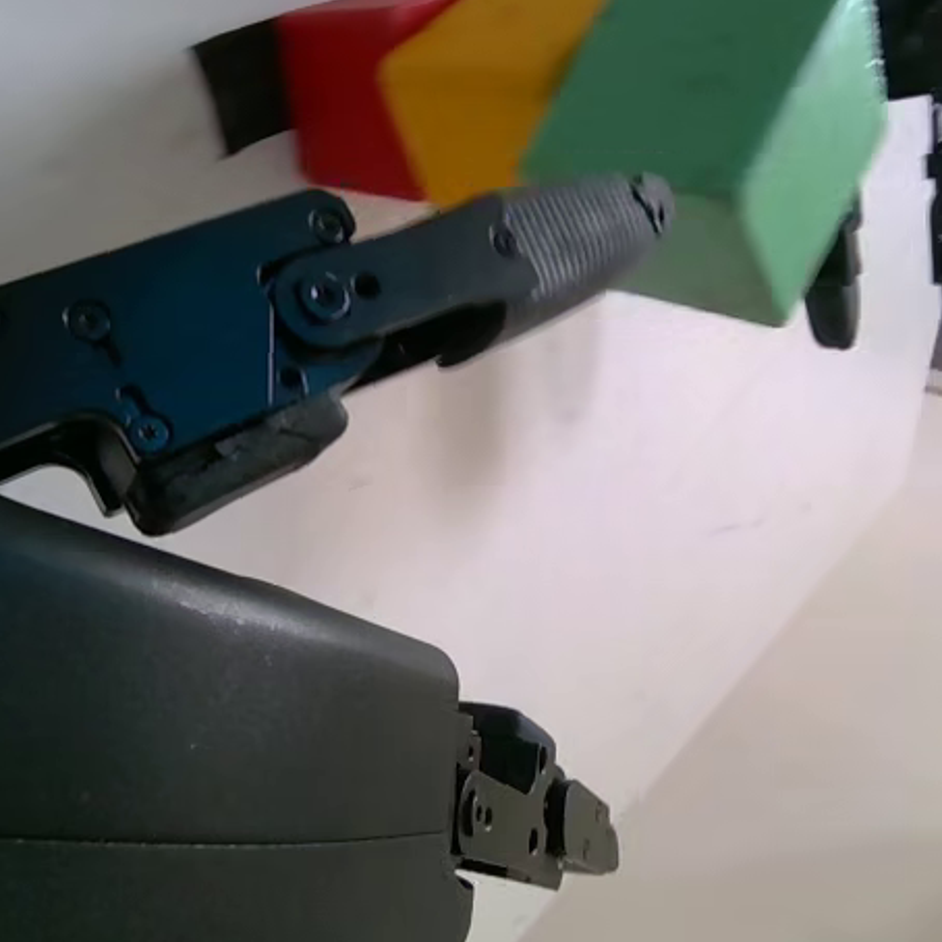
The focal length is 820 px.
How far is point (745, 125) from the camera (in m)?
0.13
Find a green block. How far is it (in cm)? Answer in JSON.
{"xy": [727, 79], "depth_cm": 13.8}
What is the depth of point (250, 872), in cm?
7.1
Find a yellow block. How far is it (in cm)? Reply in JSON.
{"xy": [472, 84], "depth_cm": 17.4}
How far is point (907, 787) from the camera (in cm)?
58.5
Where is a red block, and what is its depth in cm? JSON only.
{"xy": [335, 42], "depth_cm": 20.6}
